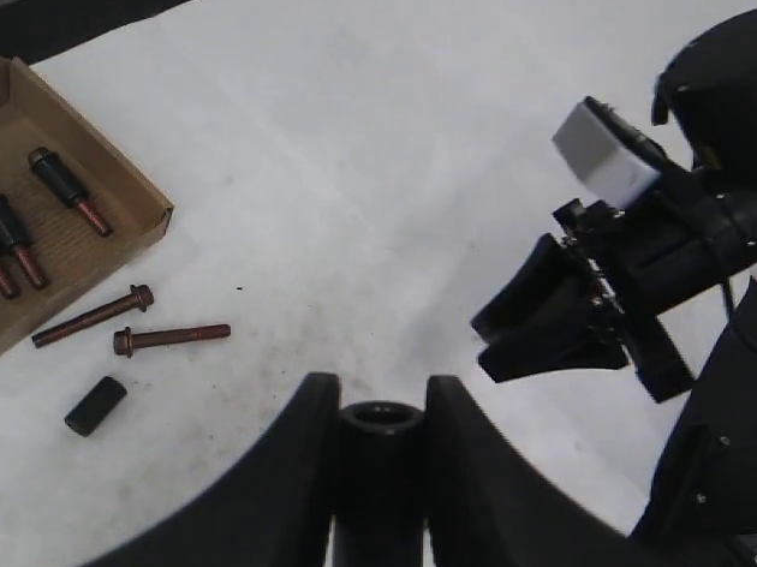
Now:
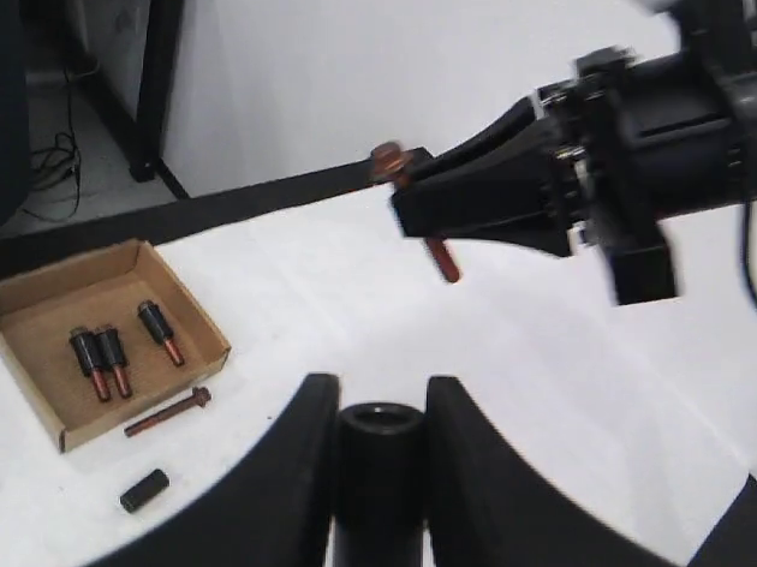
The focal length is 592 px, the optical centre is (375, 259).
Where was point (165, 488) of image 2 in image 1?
[122, 398]
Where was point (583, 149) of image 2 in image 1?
moved
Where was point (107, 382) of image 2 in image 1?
[10, 271]
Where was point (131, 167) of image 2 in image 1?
out of view
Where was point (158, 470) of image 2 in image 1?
[107, 377]
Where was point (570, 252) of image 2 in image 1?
moved
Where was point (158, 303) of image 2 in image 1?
[56, 150]
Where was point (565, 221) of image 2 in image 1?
moved
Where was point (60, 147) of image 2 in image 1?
out of view
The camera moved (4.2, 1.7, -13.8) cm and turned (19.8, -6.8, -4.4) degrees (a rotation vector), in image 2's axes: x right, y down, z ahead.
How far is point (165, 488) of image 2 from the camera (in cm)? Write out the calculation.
In image 1: (122, 398)
Lens distortion: small
With the camera's turn undone = (122, 398) rotated by (-19.8, 6.8, 4.4) degrees = (152, 609)
Disparity in y = 609 - 488 = 121 px
Pixels from centre = 609 - 259 = 350 px
Depth = (focal length · move down - pixels from centre · move ahead) / disparity = (592 · 1.7 - 350 · (-13.8)) / 121 = (1006.4 - (-4830)) / 121 = 5836.4 / 121 = 48.2 cm
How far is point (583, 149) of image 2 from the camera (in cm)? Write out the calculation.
In image 1: it moved, so can't triangulate
Depth by eye ≈ 21.3 cm
